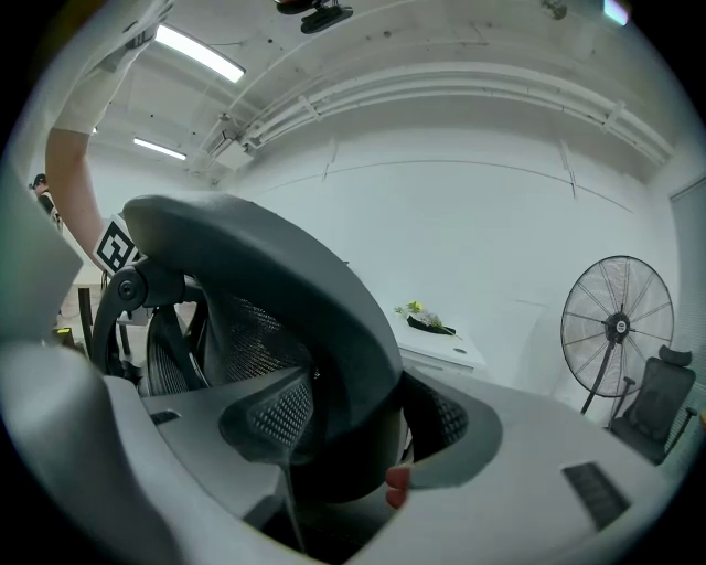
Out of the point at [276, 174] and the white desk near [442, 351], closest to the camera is the white desk near [442, 351].
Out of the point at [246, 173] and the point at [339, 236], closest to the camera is the point at [339, 236].
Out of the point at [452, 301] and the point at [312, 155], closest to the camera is the point at [452, 301].
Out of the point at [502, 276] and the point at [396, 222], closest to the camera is the point at [502, 276].
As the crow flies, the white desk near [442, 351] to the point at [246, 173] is 4.57 m.
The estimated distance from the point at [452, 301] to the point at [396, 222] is 0.83 m.
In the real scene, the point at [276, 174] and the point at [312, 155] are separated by 0.79 m, point to point.
